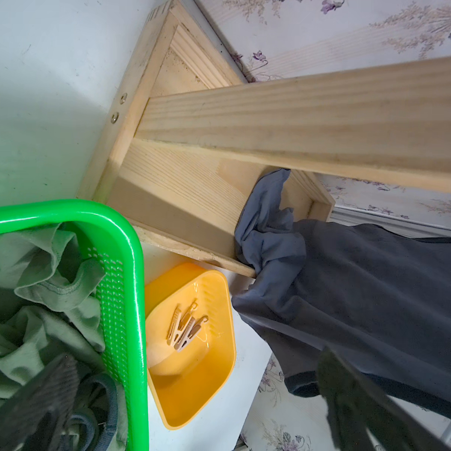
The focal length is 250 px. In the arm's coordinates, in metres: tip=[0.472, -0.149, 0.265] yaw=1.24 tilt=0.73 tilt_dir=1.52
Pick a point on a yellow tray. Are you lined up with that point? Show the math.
Yellow tray: pixel (187, 376)
Going straight down, the gripper lands at: (51, 220)
Gap right in the picture ≈ 0.179 m
Gap up in the picture ≈ -0.322 m
Picture right, in the arm's axes = (cos(yaw), sin(yaw)) = (cos(1.24), sin(1.24)) = (0.325, 0.946)
Picture up, in the arm's axes = (-sin(yaw), cos(yaw)) = (-0.946, 0.325)
Move = gap right · picture right + gap up · picture up = 0.179 · (0.325, 0.946) + (-0.322) · (-0.946, 0.325) = (0.363, 0.065) m
New position = tip + move = (0.472, -0.149) + (0.363, 0.065) = (0.835, -0.084) m
Distance to move = √(0.363² + 0.065²) = 0.369 m
Lined up (within 0.02 m)? 0.369 ≥ 0.02, so no
